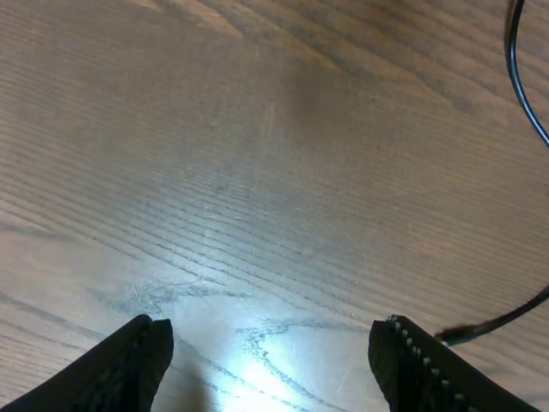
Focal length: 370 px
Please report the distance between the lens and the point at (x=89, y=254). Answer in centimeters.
28.6 centimeters.
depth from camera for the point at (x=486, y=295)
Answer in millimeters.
293 millimeters.
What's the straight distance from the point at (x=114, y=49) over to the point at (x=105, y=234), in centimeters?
13.6 centimeters.
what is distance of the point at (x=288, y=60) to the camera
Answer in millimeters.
268 millimeters.
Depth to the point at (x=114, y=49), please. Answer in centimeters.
26.6 centimeters.
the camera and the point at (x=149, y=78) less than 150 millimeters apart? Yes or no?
No.
